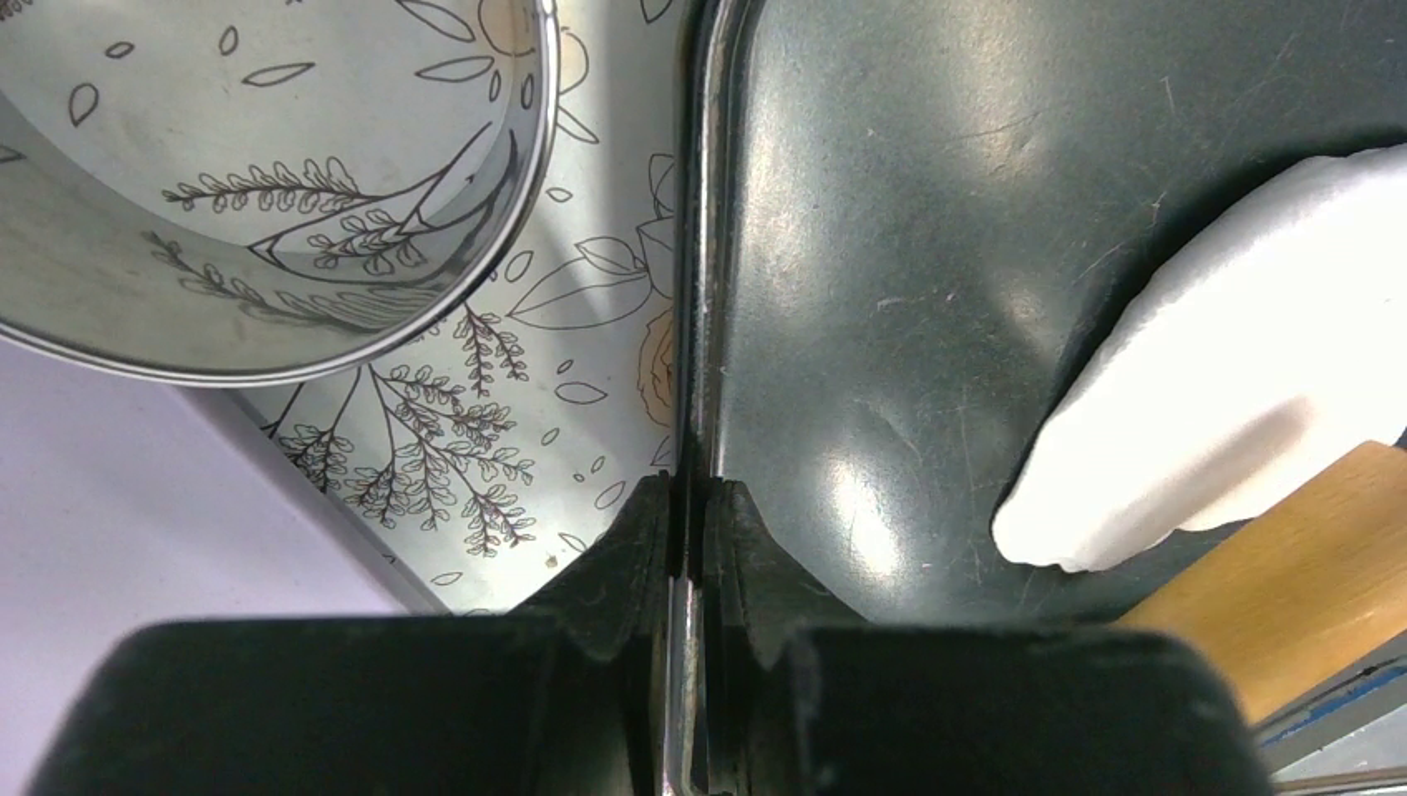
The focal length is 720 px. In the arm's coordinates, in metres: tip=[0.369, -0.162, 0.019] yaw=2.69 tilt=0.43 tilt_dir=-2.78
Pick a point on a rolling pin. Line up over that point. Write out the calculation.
Rolling pin: pixel (1286, 604)
Going straight down, the gripper lands at: (683, 468)
Gap right in the image ~ 0.156 m
Gap up in the image ~ -0.051 m
Image right, in the arm's axes = (cos(yaw), sin(yaw)) = (cos(2.69), sin(2.69)) = (-0.900, 0.436)
Image up, in the arm's axes = (-sin(yaw), cos(yaw)) = (-0.436, -0.900)
Move = gap right * image right + gap up * image up = 0.156 * (-0.900, 0.436) + (-0.051) * (-0.436, -0.900) = (-0.118, 0.114) m
New position = tip + move = (0.369, -0.162) + (-0.118, 0.114) = (0.251, -0.048) m
Length of the move = sqrt((-0.118)**2 + 0.114**2) = 0.164 m
Lined up before moving (within 0.02 m)? 0.164 >= 0.02, so no
